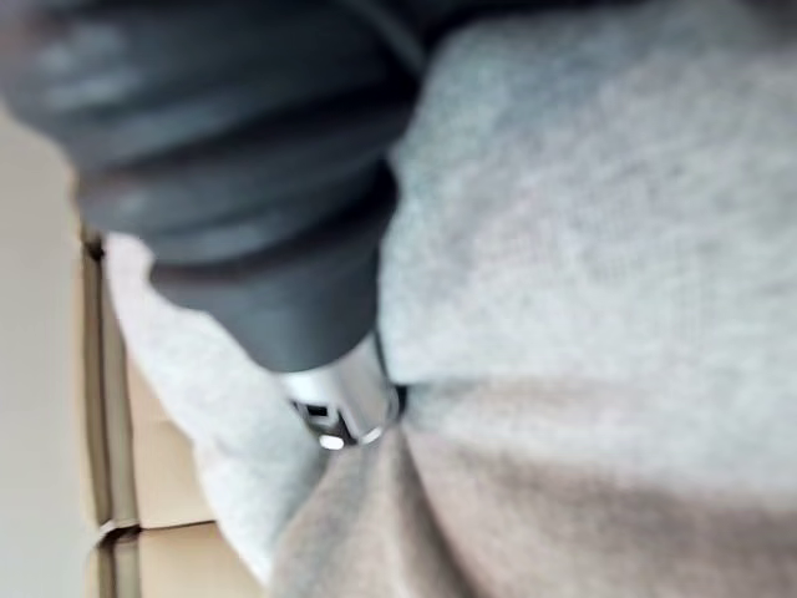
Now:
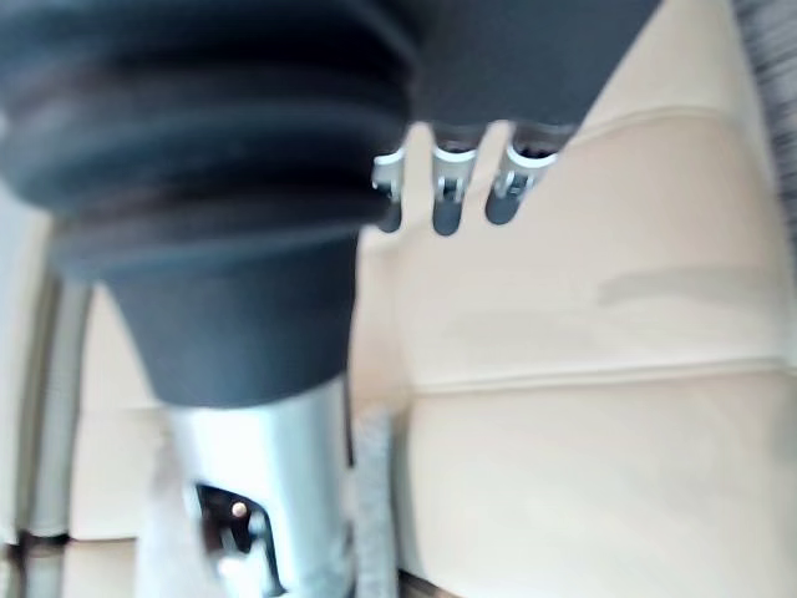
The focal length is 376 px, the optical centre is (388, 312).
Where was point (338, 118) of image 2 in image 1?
on the gripper
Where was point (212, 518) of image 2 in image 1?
on the gripper
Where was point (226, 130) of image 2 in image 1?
on the gripper
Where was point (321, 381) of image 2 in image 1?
on the gripper
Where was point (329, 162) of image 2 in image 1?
on the gripper
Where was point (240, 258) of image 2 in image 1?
on the gripper
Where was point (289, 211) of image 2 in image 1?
on the gripper
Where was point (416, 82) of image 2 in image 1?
on the gripper
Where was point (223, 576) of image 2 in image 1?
on the gripper
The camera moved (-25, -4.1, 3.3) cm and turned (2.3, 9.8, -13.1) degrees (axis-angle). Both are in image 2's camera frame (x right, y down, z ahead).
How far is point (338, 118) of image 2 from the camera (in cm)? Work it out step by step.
Match in image 1: it moves with the camera, so can't triangulate
Depth ≈ 4.8 cm
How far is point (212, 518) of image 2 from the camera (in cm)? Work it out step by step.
Match in image 1: it moves with the camera, so can't triangulate
Depth ≈ 6.8 cm
